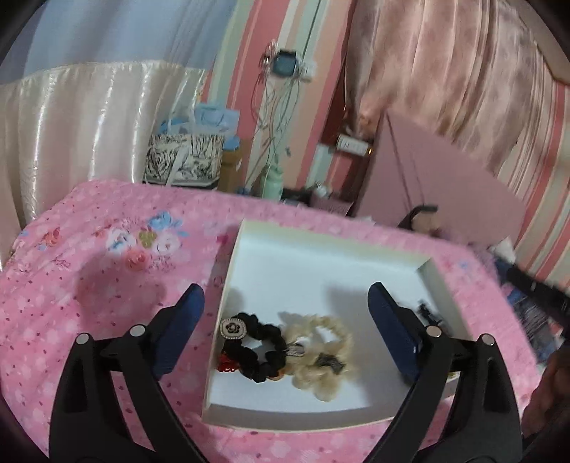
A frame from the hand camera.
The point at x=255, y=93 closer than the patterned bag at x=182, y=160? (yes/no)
no
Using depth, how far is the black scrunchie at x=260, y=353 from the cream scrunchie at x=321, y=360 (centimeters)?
5.3 centimeters
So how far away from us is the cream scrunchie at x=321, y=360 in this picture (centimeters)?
16.6 centimeters
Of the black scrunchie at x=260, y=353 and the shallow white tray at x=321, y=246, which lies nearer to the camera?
the black scrunchie
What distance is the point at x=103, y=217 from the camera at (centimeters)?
24.2 centimeters
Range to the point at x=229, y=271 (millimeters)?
212 millimeters
